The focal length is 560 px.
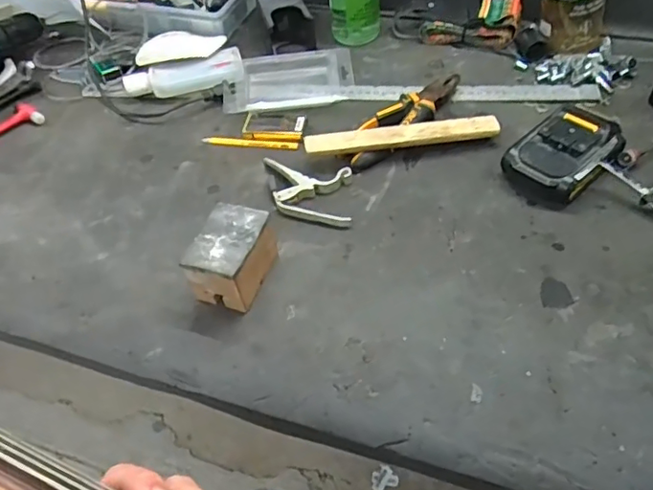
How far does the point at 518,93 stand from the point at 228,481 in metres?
0.905

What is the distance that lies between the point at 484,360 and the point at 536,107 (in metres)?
0.330

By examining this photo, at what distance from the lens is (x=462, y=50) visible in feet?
2.356

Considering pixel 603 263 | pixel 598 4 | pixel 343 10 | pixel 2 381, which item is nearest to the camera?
pixel 603 263

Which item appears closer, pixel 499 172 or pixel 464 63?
pixel 499 172

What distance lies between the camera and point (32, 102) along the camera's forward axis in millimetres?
707

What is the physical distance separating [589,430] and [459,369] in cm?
9.8

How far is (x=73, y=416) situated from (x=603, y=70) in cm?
120.9

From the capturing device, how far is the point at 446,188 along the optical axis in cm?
56.0

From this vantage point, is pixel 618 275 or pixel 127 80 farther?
pixel 127 80

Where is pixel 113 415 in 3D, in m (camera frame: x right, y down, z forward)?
(-0.471, 0.378, 1.231)

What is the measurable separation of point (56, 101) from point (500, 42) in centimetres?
56.9

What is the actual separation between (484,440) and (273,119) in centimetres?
40.9

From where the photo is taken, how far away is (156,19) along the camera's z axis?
0.783m

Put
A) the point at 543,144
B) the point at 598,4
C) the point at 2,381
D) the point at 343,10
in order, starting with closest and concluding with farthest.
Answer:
the point at 543,144
the point at 598,4
the point at 343,10
the point at 2,381

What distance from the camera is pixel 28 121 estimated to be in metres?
0.682

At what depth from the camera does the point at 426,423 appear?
1.345 feet

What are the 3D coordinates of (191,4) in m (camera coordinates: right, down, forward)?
(-0.194, -0.344, 0.796)

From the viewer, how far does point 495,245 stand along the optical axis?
504 mm

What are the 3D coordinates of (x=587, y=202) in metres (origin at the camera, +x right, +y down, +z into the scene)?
(0.246, -0.040, 0.524)

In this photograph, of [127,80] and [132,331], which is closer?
[132,331]

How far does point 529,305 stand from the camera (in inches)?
18.13

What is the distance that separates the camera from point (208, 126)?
648 millimetres
